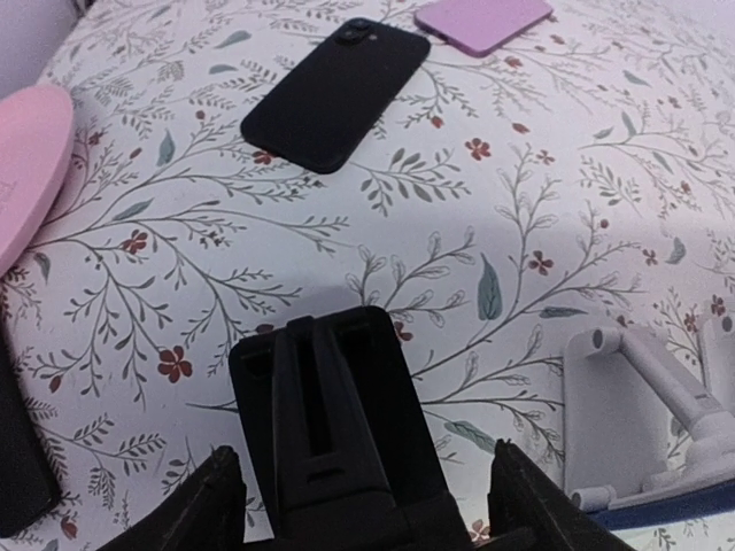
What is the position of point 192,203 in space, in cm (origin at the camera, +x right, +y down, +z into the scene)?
(-9.7, -3.7, 20.6)

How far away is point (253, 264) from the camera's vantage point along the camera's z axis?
193mm

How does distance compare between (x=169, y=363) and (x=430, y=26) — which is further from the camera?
(x=430, y=26)

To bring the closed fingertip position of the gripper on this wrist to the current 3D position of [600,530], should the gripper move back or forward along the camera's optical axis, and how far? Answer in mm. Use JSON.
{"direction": "back", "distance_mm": 42}

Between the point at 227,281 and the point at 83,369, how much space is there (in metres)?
0.096

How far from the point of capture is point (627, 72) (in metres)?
0.269

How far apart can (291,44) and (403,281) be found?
205 millimetres

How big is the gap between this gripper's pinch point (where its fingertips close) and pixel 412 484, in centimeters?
3.3

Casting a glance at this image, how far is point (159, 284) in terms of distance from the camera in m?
0.187

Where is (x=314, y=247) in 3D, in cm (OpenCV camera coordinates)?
(-2.5, -1.1, 19.7)

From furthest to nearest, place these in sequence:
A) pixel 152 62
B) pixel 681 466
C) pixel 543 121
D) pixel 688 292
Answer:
1. pixel 152 62
2. pixel 543 121
3. pixel 688 292
4. pixel 681 466

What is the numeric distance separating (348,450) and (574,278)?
167 mm

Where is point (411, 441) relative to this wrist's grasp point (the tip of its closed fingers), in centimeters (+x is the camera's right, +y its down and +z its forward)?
(1.6, 0.7, 3.1)

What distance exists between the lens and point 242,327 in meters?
0.180

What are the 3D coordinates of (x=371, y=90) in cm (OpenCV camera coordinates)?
(0.5, -11.5, 23.4)

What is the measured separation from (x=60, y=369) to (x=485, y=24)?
1.260 ft

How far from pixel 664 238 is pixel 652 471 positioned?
146 millimetres

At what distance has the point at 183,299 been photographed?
185 mm

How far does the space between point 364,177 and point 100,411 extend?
191mm

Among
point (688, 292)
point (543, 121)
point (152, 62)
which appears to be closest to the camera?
point (688, 292)

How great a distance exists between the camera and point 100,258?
0.630ft

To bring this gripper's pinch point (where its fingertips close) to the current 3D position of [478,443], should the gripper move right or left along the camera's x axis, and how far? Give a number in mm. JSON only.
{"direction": "right", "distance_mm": 52}

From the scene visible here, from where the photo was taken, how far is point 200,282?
18.8 cm

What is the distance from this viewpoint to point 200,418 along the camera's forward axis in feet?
0.534

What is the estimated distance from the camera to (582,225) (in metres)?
0.206

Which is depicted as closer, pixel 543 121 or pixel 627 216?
pixel 627 216

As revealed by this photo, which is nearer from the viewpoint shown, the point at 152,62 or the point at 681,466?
the point at 681,466
